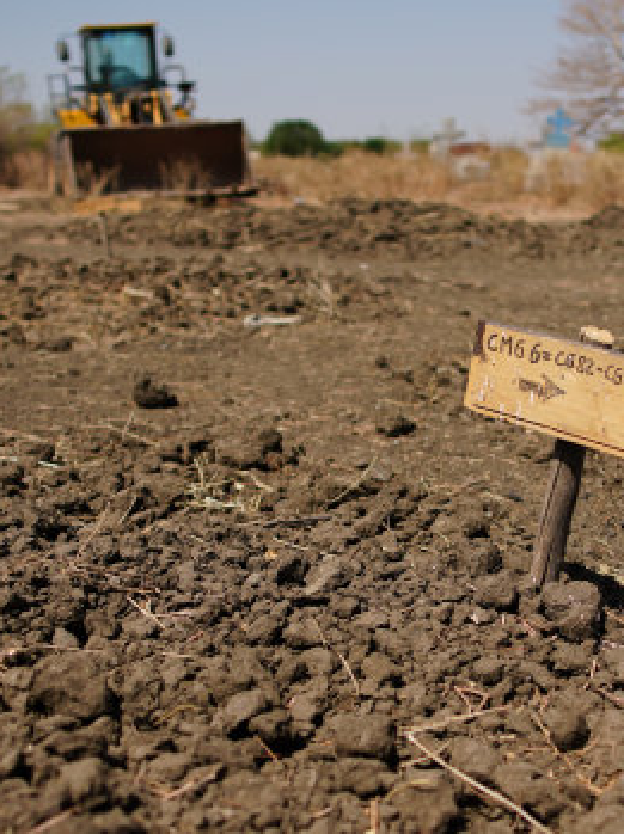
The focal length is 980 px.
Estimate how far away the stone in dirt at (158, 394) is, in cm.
548.8
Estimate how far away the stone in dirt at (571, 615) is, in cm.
302.3
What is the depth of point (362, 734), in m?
2.475
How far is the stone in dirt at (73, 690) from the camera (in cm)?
255.1
